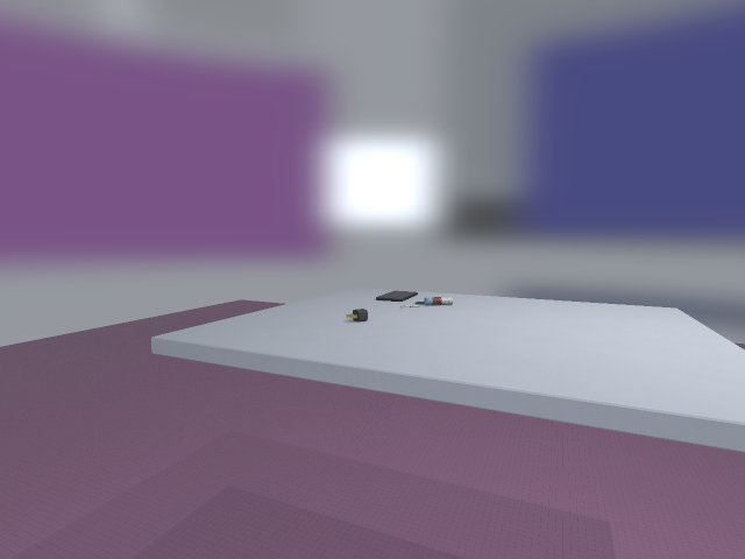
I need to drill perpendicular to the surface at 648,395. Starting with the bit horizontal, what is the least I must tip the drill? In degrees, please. 90
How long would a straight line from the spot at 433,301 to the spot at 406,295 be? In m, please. 0.15
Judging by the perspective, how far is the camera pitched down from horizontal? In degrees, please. 6
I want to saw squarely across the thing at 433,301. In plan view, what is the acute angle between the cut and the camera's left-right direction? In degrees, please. 79
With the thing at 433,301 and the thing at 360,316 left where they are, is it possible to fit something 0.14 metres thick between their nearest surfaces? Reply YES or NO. YES
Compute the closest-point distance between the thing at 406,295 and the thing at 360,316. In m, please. 0.26
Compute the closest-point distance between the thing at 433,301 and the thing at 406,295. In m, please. 0.07
